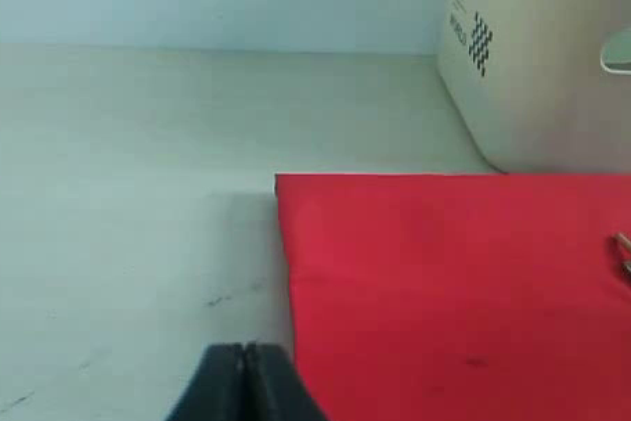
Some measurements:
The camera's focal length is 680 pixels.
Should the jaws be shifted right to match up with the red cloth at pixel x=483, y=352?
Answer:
yes
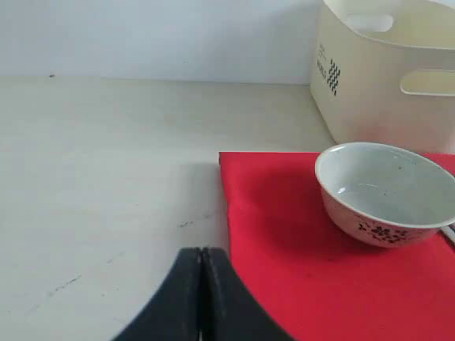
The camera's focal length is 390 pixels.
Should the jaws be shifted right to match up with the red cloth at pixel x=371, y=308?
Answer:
yes
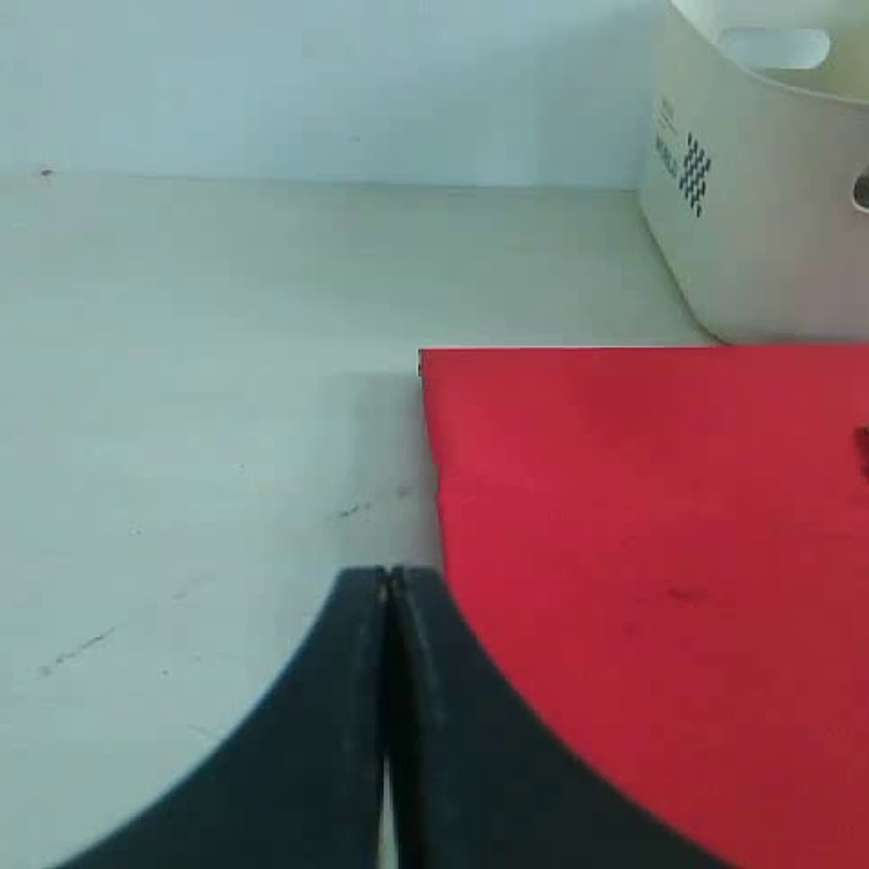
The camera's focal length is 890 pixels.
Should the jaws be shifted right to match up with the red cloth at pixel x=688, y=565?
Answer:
yes
